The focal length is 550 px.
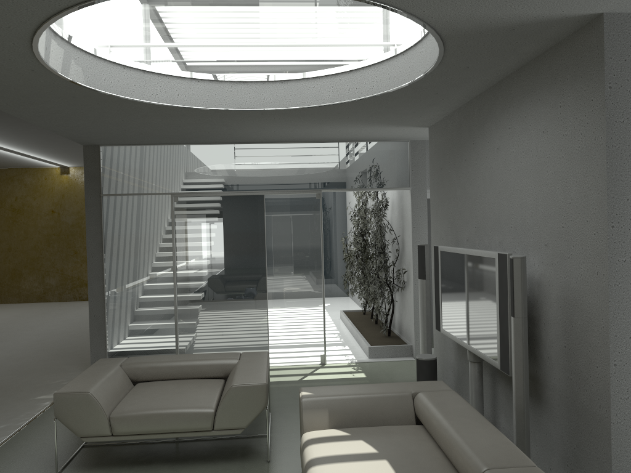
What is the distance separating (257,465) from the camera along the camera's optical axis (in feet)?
12.6

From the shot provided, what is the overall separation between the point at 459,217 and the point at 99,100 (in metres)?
3.20

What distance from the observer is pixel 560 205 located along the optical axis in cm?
320

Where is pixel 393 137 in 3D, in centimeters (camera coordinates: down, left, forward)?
(-117, -92, 643)

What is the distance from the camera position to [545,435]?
136 inches

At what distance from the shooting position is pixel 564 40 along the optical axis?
3.11 meters

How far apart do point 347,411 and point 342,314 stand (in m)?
5.98

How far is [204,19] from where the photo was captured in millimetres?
3389

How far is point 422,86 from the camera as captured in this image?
4105 mm

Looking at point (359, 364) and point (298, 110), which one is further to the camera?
point (359, 364)

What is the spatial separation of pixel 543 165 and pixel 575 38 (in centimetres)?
76

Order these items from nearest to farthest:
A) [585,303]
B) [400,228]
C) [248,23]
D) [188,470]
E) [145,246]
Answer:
[585,303], [248,23], [188,470], [145,246], [400,228]

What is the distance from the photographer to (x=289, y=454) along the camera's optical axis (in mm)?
4020

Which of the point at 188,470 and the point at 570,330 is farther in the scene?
the point at 188,470

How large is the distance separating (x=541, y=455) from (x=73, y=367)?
5.53m

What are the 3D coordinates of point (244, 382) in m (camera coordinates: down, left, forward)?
(1.04, 0.50, 3.89)

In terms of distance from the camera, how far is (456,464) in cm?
268

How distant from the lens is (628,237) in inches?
109

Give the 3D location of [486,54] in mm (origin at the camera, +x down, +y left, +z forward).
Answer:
(-1121, -1053, 3364)

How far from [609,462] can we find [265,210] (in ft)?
14.9

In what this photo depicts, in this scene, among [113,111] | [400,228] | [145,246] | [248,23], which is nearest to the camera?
[248,23]

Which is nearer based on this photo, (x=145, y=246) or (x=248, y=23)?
(x=248, y=23)

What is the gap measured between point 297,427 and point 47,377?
11.5ft
